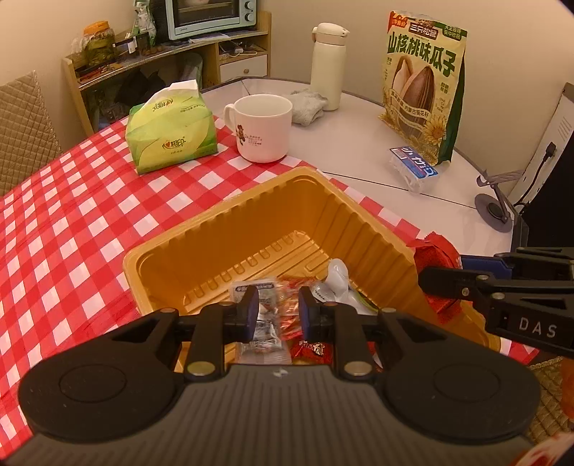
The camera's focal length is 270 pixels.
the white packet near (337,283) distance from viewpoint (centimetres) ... 23.9
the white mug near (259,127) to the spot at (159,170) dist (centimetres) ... 17.2
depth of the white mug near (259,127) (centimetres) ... 33.7
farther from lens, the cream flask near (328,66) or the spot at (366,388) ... cream flask near (328,66)
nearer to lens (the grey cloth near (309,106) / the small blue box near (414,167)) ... small blue box
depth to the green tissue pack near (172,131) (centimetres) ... 34.2
